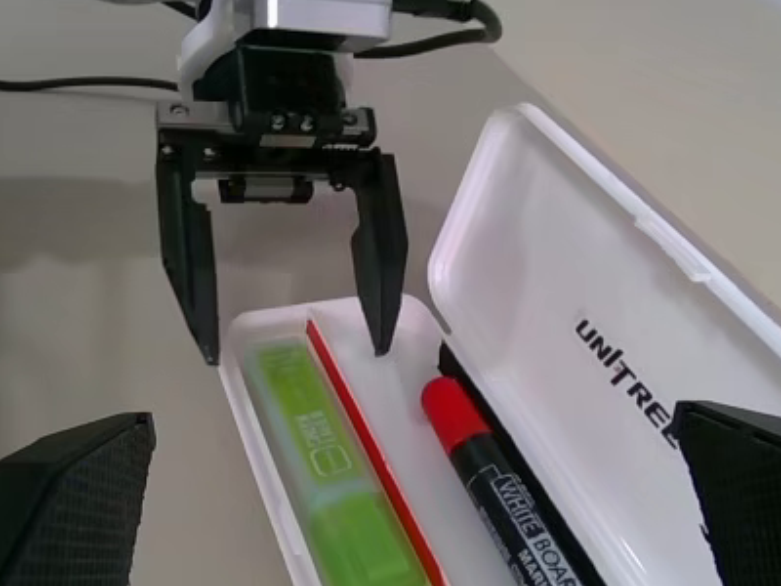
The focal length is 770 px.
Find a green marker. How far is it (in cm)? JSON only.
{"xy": [371, 571], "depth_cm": 21.2}
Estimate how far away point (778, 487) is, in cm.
7.8
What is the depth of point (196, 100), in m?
0.268
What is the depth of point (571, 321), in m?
0.241
